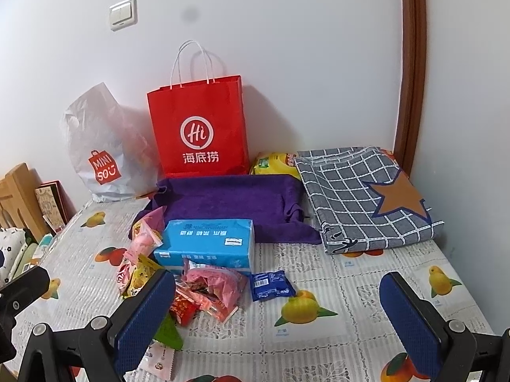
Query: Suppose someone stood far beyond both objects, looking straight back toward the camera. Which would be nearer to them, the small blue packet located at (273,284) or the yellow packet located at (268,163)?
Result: the yellow packet
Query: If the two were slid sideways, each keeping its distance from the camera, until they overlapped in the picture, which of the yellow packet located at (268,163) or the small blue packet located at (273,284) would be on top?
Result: the small blue packet
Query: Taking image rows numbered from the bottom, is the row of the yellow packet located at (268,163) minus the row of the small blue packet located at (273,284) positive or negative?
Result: positive
